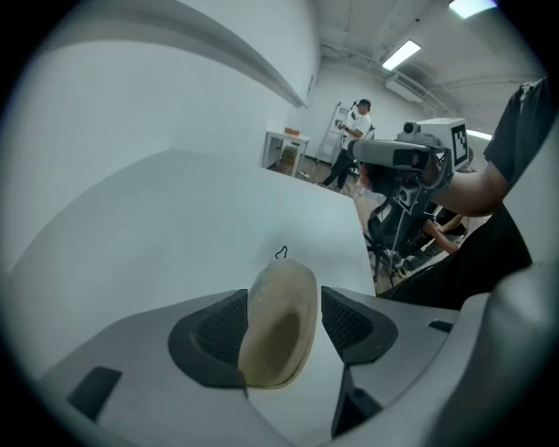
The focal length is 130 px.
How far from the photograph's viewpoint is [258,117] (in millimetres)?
1474

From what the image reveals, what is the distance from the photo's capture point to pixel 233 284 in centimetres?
20.6

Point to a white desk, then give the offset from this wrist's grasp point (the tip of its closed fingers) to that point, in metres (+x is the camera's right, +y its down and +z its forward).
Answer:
[253, 209], offset (-0.087, -0.088, 0.246)

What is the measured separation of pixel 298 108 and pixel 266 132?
6.984 ft

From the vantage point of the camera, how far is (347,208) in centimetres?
49.0

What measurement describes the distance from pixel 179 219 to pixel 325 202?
45.9 cm

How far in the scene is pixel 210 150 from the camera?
0.98m

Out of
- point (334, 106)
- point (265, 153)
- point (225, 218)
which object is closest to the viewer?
point (225, 218)

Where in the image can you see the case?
(278,328)

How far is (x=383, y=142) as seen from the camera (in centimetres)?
11.5

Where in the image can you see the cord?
[279,251]

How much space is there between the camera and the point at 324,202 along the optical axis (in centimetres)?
47.1

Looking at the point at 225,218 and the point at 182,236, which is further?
the point at 225,218

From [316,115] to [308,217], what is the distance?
4.55 metres

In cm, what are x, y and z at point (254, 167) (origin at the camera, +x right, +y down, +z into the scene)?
(-12.6, -24.9, 55.9)

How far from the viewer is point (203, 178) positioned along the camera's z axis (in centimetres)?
42.0

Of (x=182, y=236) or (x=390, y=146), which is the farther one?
(x=182, y=236)

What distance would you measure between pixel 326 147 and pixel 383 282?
406.7 centimetres

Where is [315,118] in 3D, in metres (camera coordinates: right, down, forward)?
(1.028, -3.250, 3.413)

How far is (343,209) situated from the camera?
0.47m
